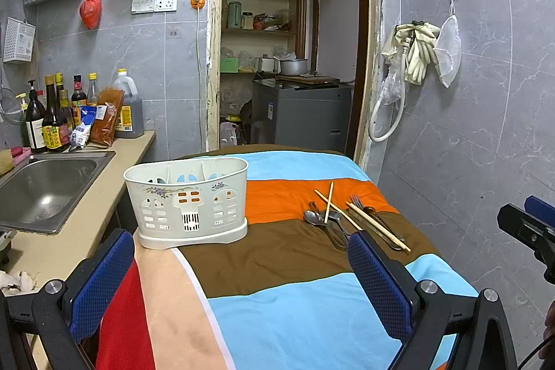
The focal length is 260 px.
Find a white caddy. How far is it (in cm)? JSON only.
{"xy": [189, 203], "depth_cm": 36.3}
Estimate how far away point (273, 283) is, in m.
0.325
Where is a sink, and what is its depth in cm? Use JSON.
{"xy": [39, 189], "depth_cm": 67.2}
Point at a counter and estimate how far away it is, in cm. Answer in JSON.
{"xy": [48, 256], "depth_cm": 32.1}
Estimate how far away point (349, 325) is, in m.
0.245
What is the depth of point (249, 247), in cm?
39.9
